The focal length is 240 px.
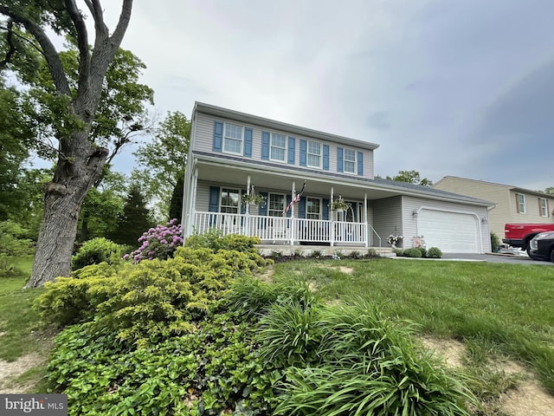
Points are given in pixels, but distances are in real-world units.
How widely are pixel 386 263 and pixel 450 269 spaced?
1.51m

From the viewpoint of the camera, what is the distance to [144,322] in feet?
9.59

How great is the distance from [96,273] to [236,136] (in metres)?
7.94

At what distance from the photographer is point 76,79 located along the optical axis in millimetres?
12086

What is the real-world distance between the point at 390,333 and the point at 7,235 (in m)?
14.6

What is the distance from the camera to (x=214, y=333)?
2.70 m

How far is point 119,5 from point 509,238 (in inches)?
784

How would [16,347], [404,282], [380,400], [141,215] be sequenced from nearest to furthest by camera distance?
[380,400]
[16,347]
[404,282]
[141,215]

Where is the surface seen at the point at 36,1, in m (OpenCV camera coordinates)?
(-7.33, -6.30, 7.36)

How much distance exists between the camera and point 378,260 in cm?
791

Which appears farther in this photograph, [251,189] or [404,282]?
[251,189]

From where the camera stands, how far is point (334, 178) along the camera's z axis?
9539 millimetres

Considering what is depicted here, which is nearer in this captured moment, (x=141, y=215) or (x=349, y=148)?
(x=349, y=148)

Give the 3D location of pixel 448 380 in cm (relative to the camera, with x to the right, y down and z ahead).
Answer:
(112, 112, 157)

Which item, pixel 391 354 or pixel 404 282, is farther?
pixel 404 282

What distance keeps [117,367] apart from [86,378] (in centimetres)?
23

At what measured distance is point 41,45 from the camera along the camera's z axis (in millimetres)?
7406

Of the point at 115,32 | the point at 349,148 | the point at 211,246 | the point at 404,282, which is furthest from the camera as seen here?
the point at 349,148

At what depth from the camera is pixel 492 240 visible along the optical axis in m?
16.2

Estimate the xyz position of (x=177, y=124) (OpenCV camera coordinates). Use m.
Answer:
(-8.66, -7.30, 21.06)

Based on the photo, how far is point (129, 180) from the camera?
2259cm

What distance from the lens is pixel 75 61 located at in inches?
475

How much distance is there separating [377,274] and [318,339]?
3702mm
